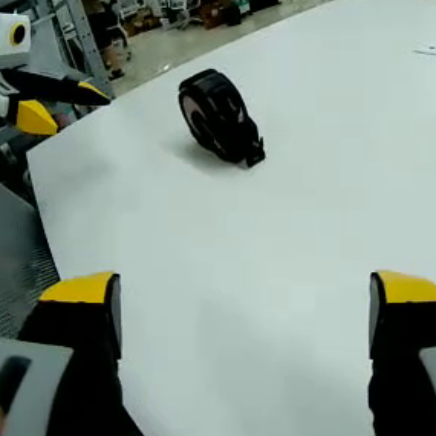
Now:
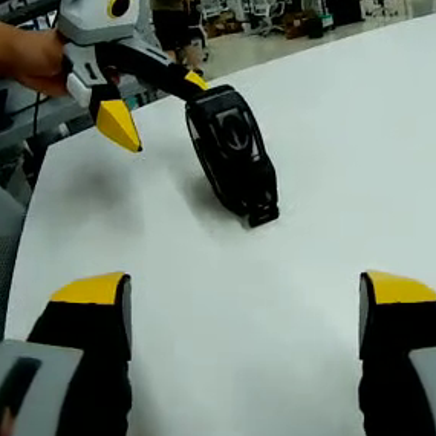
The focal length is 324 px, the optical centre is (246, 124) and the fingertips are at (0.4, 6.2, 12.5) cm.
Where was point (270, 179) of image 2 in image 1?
[254, 133]
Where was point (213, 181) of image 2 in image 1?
[212, 142]
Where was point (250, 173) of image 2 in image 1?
[238, 131]
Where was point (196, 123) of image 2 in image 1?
[196, 99]
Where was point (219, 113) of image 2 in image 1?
[215, 89]
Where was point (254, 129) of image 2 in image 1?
[239, 98]
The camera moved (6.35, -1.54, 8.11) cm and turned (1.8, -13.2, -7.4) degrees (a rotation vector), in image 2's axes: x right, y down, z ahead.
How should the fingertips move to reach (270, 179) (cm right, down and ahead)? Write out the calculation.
Match in image 1: (254, 133)
Lens distortion: small
Without the rotation = (254, 133) rotated by (-1.8, 13.2, 7.4) degrees = (328, 150)
Shift in x = 328 - 270 = 58 px
Pixels from centre = 328 - 246 = 82 px
Depth = (focal length · move right - pixels from centre · move ahead) / shift = (324 · 6.35 - 82 · 8.11) / 58 = (2057.4 - 665.02) / 58 = 1392.38 / 58 = 24.0 cm
Right of the camera = (x - centre x) · depth / focal length = (270 - 246) · 24.0 / 324 = 1.8 cm
Down from the camera = (y - centre y) · depth / focal length = (179 - 124) · 24.0 / 324 = 4.1 cm
Offset = (right, down, depth) - fingertips = (1.8, 4.1, 24.0) - (0.4, 6.2, 12.5) = (1.4, -2.1, 11.5) cm
Would closing now pinch that exact spot? no
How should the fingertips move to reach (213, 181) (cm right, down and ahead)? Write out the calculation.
Match in image 1: (212, 142)
Lens distortion: small
Without the rotation = (212, 142) rotated by (-1.8, 13.2, 7.4) degrees = (284, 153)
Shift in x = 284 - 213 = 71 px
Pixels from centre = 284 - 246 = 38 px
Depth = (focal length · move right - pixels from centre · move ahead) / shift = (324 · 6.35 - 38 · 8.11) / 71 = (2057.4 - 308.18) / 71 = 1749.22 / 71 = 24.6 cm
Right of the camera = (x - centre x) · depth / focal length = (213 - 246) · 24.6 / 324 = -2.5 cm
Down from the camera = (y - centre y) · depth / focal length = (181 - 124) · 24.6 / 324 = 4.3 cm
Offset = (right, down, depth) - fingertips = (-2.5, 4.3, 24.6) - (0.4, 6.2, 12.5) = (-2.9, -1.9, 12.1) cm
Would closing now pinch that exact spot? no
